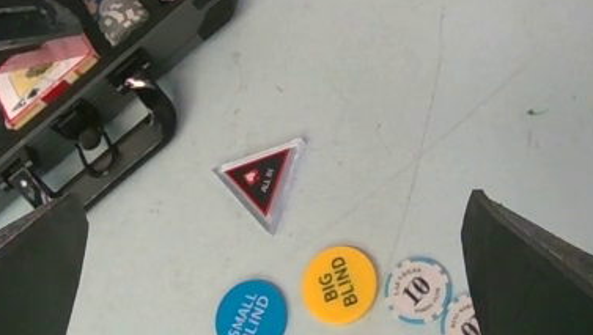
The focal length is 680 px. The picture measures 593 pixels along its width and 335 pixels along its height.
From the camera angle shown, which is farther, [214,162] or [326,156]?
[214,162]

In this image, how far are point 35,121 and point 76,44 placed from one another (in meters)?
0.07

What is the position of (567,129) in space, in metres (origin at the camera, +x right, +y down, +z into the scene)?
(0.168, -0.024, 0.424)

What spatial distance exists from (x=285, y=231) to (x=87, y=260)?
0.17 m

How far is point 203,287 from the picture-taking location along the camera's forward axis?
47.6cm

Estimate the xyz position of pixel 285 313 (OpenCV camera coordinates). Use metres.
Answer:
(-0.008, 0.094, 0.444)

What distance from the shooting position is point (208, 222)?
49.6 centimetres

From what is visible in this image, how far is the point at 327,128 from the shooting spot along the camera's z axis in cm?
49.0

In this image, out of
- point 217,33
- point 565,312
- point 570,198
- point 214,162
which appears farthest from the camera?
point 217,33

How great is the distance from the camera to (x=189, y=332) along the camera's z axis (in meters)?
0.47

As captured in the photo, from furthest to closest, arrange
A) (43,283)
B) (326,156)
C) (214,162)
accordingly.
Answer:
(214,162) → (326,156) → (43,283)

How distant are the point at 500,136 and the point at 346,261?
0.419 ft

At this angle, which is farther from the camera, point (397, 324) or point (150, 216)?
point (150, 216)

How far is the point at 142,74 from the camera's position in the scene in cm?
52.9

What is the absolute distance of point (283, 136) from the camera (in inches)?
19.77

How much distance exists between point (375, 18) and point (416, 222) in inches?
6.60

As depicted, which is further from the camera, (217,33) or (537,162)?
(217,33)

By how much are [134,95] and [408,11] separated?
0.718 ft

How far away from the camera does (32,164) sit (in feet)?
1.74

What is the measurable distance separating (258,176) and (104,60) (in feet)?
0.52

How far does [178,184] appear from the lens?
520 mm

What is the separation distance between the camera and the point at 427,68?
47.9cm

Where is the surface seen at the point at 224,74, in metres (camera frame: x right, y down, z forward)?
(-0.059, -0.076, 0.548)
